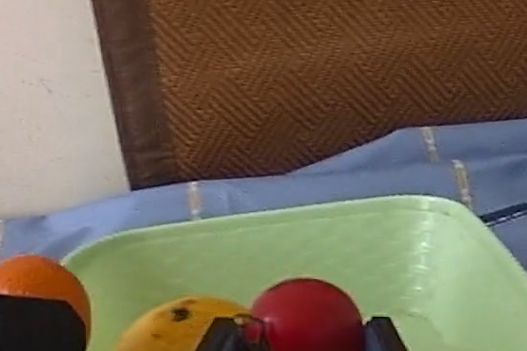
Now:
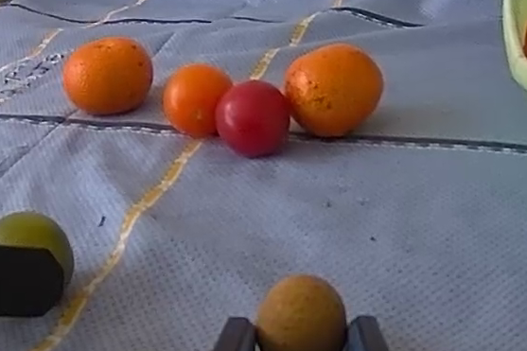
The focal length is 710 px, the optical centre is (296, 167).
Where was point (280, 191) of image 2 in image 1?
out of view
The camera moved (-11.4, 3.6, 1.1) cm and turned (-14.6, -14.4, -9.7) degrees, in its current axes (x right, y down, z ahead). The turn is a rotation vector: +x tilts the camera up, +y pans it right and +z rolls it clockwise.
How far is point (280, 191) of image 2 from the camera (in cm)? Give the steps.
In image 1: out of view, so can't triangulate
Depth ≈ 24.1 cm
